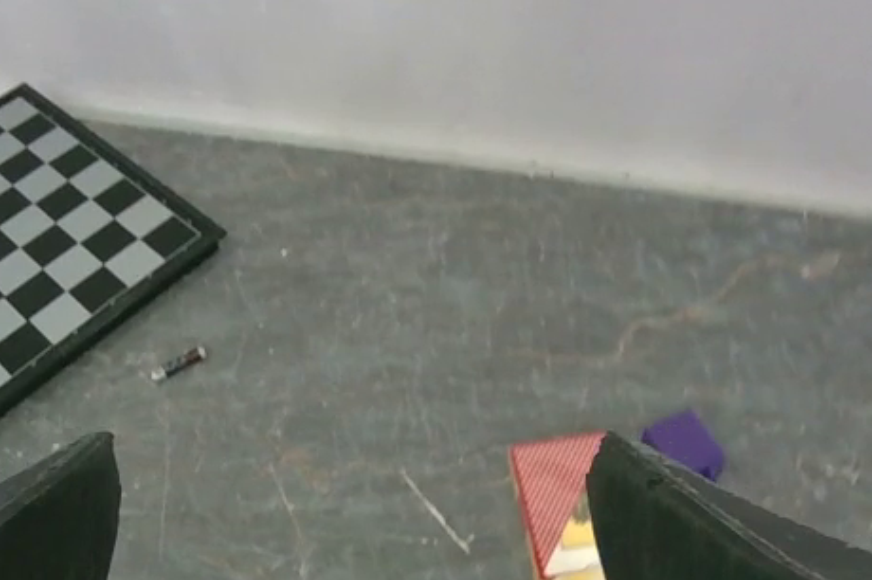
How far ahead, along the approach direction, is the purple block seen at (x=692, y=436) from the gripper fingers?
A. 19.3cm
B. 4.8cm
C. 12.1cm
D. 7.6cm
A
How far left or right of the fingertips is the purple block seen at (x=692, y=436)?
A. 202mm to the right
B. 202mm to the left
A
